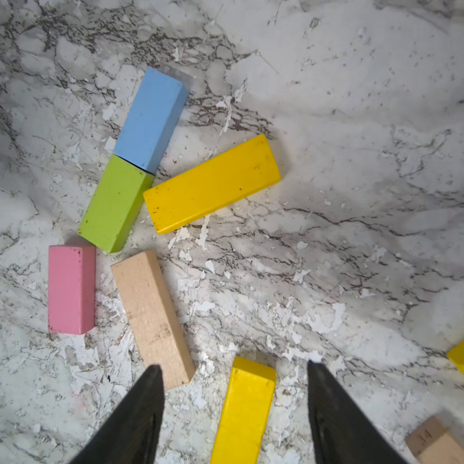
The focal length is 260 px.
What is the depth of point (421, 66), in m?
0.17
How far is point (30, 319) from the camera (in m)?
0.22
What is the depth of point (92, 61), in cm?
20.2
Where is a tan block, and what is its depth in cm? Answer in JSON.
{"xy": [139, 278], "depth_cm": 18.5}
